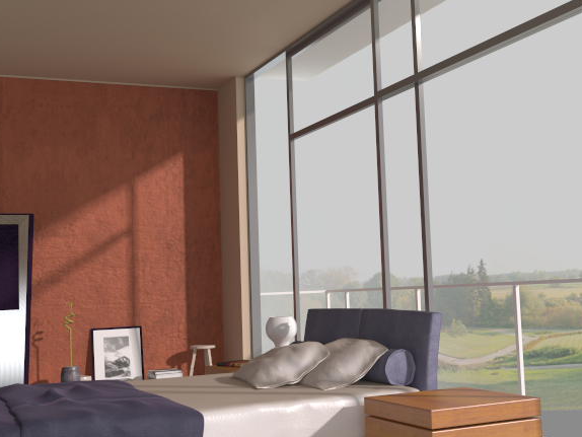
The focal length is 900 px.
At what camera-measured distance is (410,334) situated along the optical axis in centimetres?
483

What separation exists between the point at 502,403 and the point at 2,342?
5.19m

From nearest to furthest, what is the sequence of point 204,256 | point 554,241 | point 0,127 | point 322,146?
point 0,127, point 204,256, point 554,241, point 322,146

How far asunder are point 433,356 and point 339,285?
69.1 ft

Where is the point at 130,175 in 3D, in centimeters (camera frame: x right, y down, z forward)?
(-153, -41, 880)

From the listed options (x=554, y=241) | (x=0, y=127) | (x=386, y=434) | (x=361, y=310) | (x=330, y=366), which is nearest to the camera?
(x=386, y=434)

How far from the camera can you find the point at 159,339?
345 inches

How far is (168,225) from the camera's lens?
890 cm

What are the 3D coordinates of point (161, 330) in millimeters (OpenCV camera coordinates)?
(-1225, 1064, 8781)

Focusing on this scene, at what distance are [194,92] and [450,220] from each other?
16.6 meters

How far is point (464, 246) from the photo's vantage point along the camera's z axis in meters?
24.6

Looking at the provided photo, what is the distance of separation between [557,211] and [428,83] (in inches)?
201

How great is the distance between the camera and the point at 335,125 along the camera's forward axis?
85.4 ft

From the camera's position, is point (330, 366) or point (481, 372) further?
point (481, 372)

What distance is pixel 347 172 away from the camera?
25.8 meters

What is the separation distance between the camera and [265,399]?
171 inches

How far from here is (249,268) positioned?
8.54 meters

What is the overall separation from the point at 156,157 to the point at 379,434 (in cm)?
532

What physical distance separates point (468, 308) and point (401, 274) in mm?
2123

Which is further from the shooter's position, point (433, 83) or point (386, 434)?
point (433, 83)

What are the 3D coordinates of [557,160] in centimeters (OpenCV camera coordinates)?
(726, -157, 2400)

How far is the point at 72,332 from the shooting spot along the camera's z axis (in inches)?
334

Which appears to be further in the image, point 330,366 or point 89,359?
point 89,359
